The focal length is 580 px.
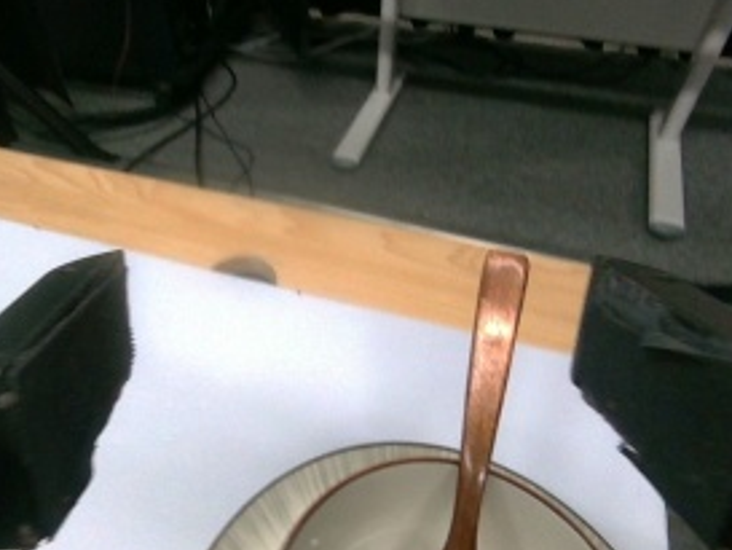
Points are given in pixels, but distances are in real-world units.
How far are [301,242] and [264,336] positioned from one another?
10.8 centimetres

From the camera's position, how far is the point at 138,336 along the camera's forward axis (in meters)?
0.335

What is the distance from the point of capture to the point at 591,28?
148.8 cm

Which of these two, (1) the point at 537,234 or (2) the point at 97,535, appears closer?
(2) the point at 97,535

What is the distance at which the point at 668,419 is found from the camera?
80 millimetres

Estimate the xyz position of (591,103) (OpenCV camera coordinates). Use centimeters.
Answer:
(66.0, -51.1, 180.7)

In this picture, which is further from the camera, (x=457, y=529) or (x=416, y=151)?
(x=416, y=151)

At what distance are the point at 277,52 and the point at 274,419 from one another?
187.4cm

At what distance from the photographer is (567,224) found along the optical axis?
1.428 meters

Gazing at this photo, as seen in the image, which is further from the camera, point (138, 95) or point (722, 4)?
point (138, 95)

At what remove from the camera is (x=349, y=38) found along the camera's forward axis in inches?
80.08

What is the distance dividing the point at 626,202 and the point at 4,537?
1592 millimetres

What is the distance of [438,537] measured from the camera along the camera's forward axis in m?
0.217

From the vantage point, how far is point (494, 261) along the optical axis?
8.96 inches

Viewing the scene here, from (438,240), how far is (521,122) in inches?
55.31

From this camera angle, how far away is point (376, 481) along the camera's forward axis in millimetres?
212

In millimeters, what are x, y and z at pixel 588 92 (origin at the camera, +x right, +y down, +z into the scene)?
(671, -558, 1855)
